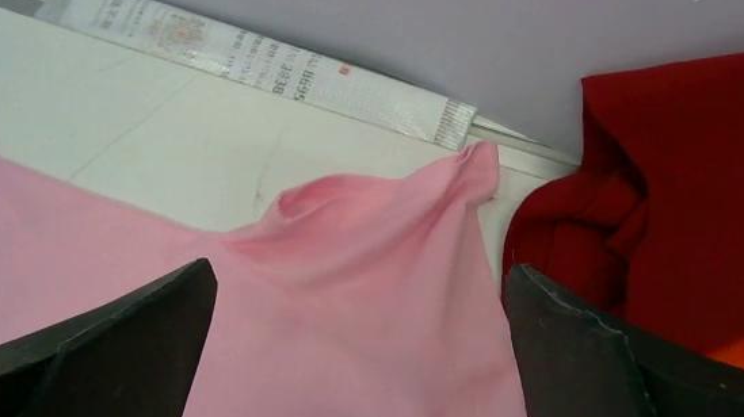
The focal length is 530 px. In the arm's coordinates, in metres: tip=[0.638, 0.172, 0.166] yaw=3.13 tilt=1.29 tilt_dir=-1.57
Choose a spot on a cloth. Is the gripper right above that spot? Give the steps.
Cloth: at (355, 406)
Going straight down, the gripper lands at: (383, 353)
Offset right in the picture ≈ -0.015 m
Offset up in the picture ≈ -0.026 m
Picture right, in the arm's axes = (cos(yaw), sin(yaw)) = (cos(3.13), sin(3.13)) = (-1.000, 0.012)
Picture up, in the arm's axes = (-sin(yaw), cos(yaw)) = (-0.012, -1.000)
Move = offset right × picture right + offset up × picture up = -0.015 × (-1.000, 0.012) + (-0.026) × (-0.012, -1.000) = (0.015, 0.026) m
Goal = tip + move = (0.638, 0.172) + (0.015, 0.026) = (0.653, 0.198) m
Distance to move = √(0.015² + 0.026²) = 0.030 m
Lined up (within 0.02 m)? 0.030 ≥ 0.02, so no
